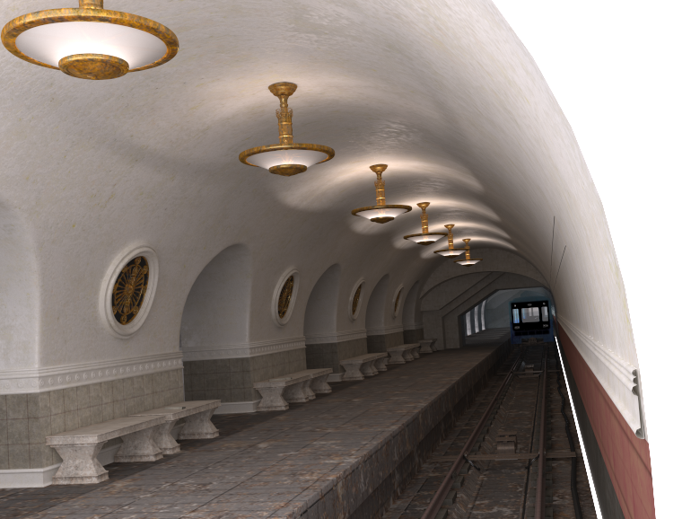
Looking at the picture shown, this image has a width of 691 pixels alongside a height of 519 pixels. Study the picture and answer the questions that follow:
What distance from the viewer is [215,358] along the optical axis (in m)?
14.4

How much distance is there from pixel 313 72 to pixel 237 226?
15.6 ft

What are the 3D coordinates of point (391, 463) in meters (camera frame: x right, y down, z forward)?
(0.60, 2.63, 10.20)

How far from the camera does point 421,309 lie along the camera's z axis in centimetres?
3310

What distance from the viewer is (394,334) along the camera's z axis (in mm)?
27420

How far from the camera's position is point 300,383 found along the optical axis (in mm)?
15367

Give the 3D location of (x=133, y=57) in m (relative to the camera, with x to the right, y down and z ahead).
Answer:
(-1.27, -1.21, 4.86)

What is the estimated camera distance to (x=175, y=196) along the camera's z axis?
10.1 metres

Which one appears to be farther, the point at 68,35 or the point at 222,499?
the point at 222,499

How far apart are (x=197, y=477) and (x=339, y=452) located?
1.71 m

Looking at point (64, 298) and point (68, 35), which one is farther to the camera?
point (64, 298)

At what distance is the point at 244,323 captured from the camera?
1429cm

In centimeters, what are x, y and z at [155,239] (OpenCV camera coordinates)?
(-243, -26, 1031)

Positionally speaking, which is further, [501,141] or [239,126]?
[239,126]

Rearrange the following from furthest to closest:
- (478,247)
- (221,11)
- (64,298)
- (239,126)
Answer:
(478,247) → (239,126) → (64,298) → (221,11)

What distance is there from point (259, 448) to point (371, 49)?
5323 mm

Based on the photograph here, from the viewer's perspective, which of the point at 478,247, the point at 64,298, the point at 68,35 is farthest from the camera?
the point at 478,247

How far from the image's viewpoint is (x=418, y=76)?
6.84 metres

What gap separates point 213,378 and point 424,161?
551 cm

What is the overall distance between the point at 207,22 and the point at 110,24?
219cm

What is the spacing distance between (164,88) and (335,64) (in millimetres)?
1664

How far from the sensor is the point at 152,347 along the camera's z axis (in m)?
10.8

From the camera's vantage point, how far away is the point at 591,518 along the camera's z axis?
9.21 meters
